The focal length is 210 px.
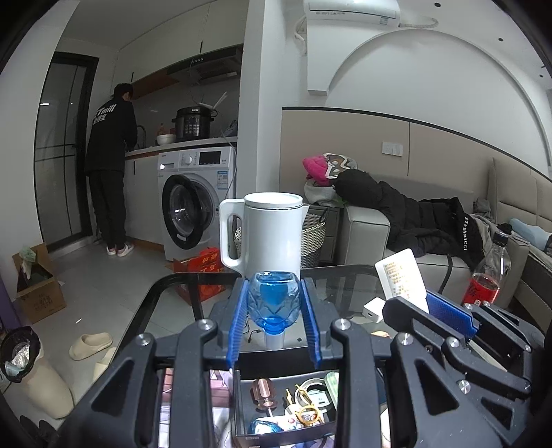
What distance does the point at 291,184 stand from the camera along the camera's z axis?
66.64 inches

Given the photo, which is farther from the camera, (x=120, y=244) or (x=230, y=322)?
(x=120, y=244)

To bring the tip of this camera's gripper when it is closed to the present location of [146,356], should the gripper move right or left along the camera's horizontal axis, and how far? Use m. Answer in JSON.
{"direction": "left", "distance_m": 0.046}

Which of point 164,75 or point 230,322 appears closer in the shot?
point 230,322

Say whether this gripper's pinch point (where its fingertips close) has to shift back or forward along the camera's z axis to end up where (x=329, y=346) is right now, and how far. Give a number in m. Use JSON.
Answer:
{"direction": "back", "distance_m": 0.060}

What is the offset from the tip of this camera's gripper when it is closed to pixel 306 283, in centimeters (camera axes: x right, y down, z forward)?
(1.8, -0.5, -1.8)

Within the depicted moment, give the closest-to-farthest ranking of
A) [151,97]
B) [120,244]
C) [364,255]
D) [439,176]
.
[364,255]
[439,176]
[120,244]
[151,97]

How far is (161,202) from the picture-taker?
1324mm

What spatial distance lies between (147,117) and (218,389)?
2.604 metres

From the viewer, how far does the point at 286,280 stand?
0.113 m

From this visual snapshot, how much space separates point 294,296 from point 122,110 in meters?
1.960

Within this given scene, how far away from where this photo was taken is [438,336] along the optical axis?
0.233 ft

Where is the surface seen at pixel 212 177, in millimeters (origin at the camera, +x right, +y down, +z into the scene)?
(-372, -308, 1209)

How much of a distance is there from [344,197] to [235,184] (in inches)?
25.57

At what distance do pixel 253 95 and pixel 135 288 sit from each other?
55.67 inches

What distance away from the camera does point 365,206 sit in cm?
108.4

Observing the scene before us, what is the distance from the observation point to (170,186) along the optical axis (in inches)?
48.98

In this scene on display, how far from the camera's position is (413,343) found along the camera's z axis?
60 mm

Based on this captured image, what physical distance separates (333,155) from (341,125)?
0.281m

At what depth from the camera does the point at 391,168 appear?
1430 millimetres

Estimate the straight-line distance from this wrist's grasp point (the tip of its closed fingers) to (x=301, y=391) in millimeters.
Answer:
202

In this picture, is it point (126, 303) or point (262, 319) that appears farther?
point (126, 303)

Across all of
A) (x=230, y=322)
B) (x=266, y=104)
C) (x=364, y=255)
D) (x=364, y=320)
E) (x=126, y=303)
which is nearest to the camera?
(x=230, y=322)

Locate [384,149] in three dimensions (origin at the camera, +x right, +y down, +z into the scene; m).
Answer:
(0.856, -0.620, 1.408)

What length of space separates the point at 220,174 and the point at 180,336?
1219mm

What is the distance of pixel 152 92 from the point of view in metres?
1.750

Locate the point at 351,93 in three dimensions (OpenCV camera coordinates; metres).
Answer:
(0.617, -1.092, 1.375)
